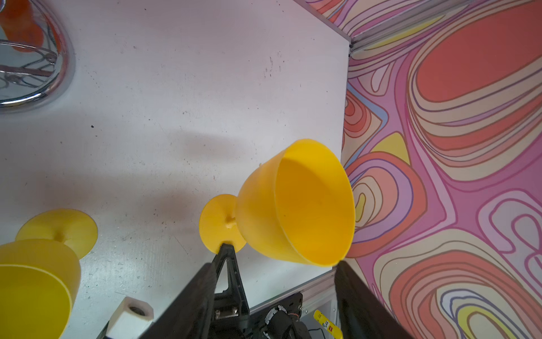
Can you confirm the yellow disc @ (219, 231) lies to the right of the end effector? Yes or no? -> No
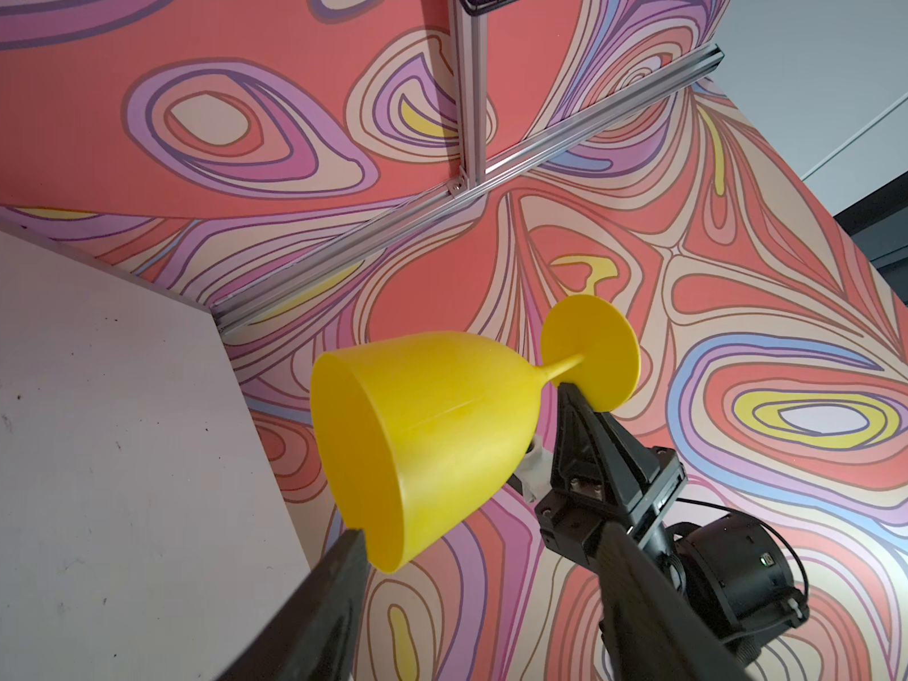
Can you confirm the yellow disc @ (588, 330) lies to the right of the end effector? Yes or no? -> Yes
